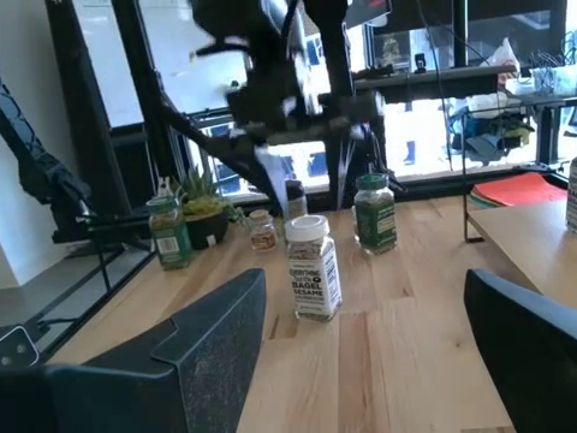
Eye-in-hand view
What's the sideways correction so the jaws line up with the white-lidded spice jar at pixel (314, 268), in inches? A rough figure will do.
Left 1in
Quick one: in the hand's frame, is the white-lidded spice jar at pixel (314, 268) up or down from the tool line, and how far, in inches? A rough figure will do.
Down 5in
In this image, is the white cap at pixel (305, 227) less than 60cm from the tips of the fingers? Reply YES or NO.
YES
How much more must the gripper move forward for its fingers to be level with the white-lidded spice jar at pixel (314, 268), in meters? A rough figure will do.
0.26m
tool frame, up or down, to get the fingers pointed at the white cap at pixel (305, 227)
Down
